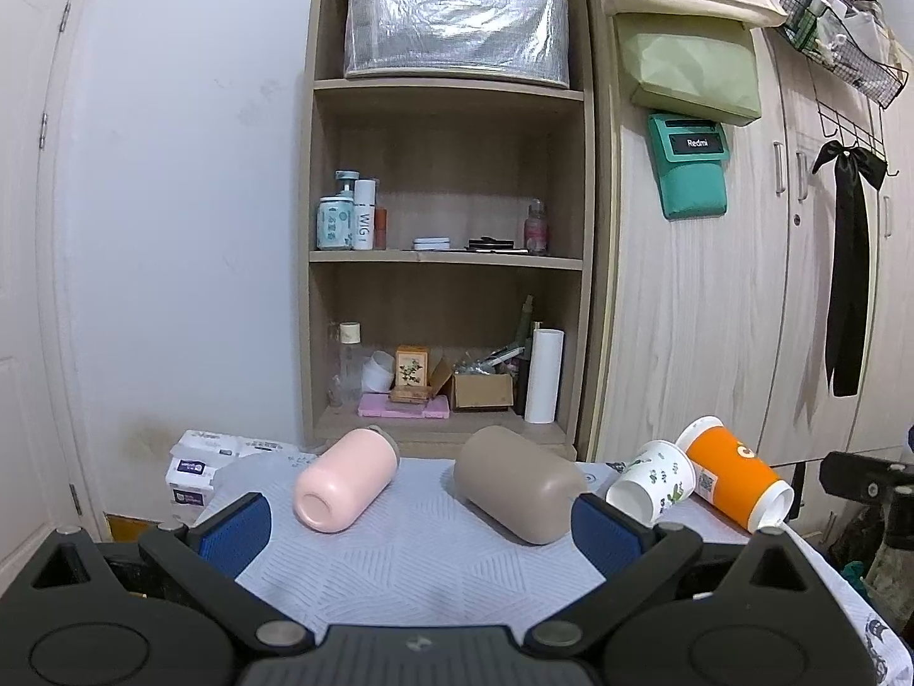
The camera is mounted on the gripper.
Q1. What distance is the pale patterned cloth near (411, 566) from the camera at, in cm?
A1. 34.6 centimetres

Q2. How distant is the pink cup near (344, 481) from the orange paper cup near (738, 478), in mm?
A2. 374 millimetres

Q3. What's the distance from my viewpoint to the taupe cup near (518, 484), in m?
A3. 0.366 metres

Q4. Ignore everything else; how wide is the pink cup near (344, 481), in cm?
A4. 6.1 centimetres

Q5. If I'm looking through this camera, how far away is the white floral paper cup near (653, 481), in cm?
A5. 37.7 centimetres

